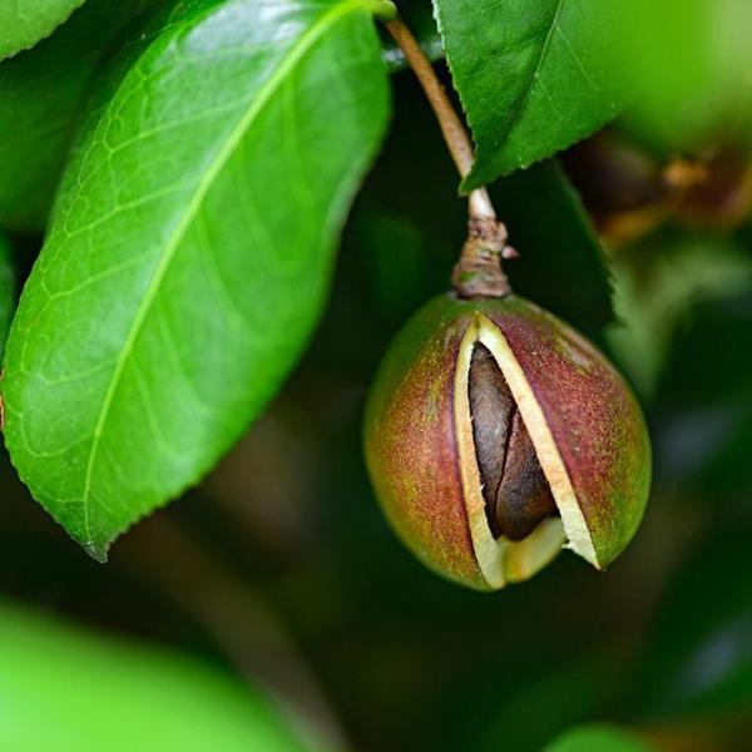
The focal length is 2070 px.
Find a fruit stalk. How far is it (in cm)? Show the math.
Location: (480, 206)
Edges: (397, 18), (498, 296)
Span in pixels = sqrt((498 - 397)^2 + (296 - 18)^2) = 296 px
Real span ≈ 3.2 cm
Depth = focal length * real span / span in pixels = 2070 * 3.2 / 296 = 22.4 cm
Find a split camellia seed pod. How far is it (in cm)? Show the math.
Location: (503, 441)
Edges: (402, 331), (613, 559)
Span in pixels = sqrt((613 - 402)^2 + (559 - 331)^2) = 311 px
Real span ≈ 3.2 cm
Depth = focal length * real span / span in pixels = 2070 * 3.2 / 311 = 21.3 cm
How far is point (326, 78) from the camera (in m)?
0.19
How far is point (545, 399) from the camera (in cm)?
21.3
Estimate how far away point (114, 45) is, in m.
0.22
